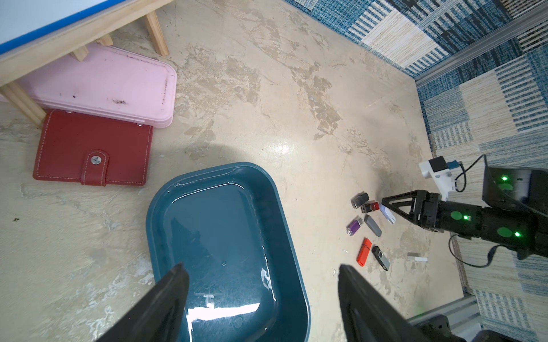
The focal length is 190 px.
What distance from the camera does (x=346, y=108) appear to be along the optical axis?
19.85 inches

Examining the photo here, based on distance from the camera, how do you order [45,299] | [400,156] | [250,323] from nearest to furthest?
[45,299]
[250,323]
[400,156]

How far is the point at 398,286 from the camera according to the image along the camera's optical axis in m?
0.444

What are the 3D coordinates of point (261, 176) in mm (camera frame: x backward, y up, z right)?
(-279, -13, -7)

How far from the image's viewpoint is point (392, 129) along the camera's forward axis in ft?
1.932

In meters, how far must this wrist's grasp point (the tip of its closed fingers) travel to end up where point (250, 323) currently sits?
0.242

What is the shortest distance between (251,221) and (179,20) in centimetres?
35.3

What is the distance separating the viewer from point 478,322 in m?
0.566

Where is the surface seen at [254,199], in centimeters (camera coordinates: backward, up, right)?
(-31.8, -5.2, -2.0)

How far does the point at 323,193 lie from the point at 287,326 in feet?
0.731

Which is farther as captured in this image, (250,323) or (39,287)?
(250,323)

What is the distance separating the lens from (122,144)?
0.242 meters

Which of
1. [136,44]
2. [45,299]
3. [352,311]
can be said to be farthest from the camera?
[136,44]

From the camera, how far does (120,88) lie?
24.5cm

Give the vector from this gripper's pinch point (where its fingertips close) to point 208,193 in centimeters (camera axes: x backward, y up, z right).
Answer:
(-19.3, 1.2, -8.6)

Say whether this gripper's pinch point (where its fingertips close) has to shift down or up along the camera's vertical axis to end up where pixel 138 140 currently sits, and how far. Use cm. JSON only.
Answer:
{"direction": "up", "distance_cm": 8.2}

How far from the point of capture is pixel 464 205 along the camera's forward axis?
372mm

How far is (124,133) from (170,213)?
113 mm

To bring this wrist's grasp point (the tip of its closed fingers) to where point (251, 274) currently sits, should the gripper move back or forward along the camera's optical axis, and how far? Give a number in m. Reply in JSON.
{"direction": "forward", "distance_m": 0.196}

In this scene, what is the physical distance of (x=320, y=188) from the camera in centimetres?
39.8

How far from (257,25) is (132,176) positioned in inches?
15.16

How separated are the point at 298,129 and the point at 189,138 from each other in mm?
221

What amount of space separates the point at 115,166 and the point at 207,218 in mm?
129

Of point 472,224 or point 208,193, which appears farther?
point 472,224

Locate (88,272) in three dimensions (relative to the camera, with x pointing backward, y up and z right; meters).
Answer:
(-0.213, -0.111, -0.198)

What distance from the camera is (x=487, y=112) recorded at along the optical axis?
2.064ft

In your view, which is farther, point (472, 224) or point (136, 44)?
point (472, 224)
